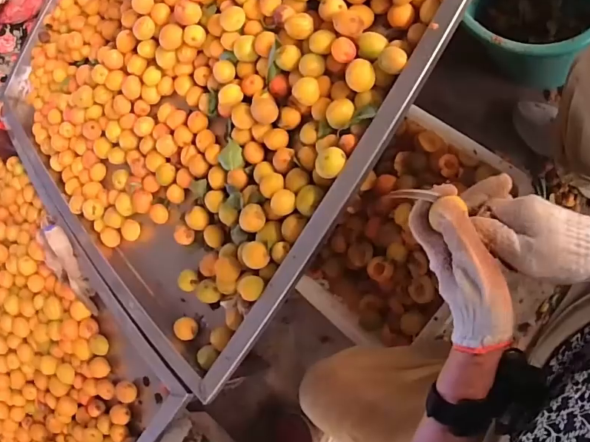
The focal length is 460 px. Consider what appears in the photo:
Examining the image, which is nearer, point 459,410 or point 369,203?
point 459,410

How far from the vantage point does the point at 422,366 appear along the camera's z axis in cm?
54.0

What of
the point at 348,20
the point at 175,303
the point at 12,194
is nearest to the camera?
the point at 348,20

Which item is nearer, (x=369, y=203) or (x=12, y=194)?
(x=369, y=203)

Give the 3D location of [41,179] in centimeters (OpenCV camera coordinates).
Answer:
(-52.5, -7.1, 83.9)

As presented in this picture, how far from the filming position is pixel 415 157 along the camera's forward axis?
2.294 ft

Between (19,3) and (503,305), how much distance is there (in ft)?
4.875

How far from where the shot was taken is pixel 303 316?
1049 mm

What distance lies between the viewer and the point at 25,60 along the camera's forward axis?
1019mm

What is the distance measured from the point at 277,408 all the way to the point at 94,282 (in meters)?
0.551

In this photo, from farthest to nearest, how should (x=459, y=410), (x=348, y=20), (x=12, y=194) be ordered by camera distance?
(x=12, y=194), (x=348, y=20), (x=459, y=410)

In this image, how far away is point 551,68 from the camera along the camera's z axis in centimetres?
77.4

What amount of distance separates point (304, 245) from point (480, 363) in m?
0.268

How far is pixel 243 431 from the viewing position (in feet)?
3.433

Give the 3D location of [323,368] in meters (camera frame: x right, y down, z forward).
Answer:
(0.036, 0.187, 0.553)

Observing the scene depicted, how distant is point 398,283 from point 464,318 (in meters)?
0.336

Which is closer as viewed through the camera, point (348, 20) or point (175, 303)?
point (348, 20)

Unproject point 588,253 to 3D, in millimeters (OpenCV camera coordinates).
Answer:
(225, 34, 299)

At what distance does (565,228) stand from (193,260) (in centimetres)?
54.8

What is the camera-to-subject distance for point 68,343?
0.788m

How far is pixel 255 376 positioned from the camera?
1.079 metres

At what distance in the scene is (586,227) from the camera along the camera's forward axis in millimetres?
307

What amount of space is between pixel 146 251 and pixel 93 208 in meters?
0.124
